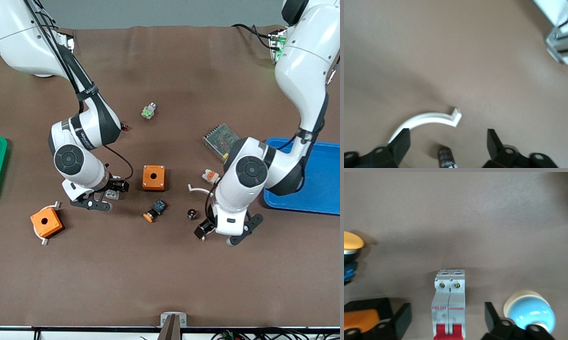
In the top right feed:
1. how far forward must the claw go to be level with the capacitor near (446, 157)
0.059m
